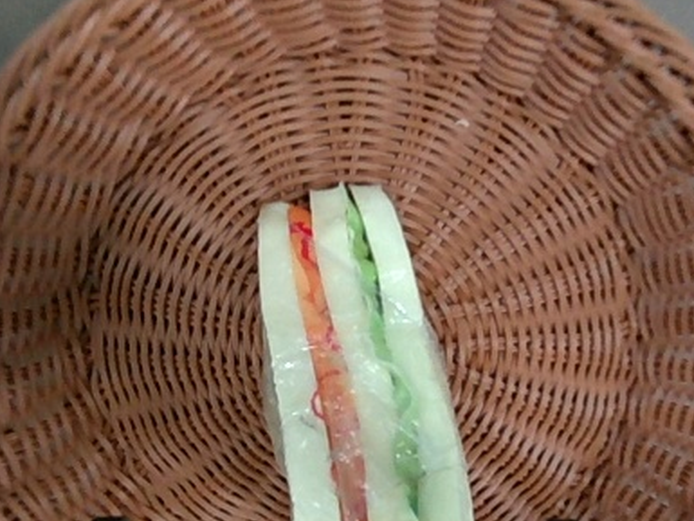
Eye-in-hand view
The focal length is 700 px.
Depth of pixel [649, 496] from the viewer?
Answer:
0.248 m
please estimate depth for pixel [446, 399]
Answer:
0.204 m
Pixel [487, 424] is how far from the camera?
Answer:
0.267 m
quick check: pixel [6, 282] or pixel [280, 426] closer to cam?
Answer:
pixel [280, 426]
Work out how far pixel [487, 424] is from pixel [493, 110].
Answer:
0.119 m
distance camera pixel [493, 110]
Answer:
0.259 m
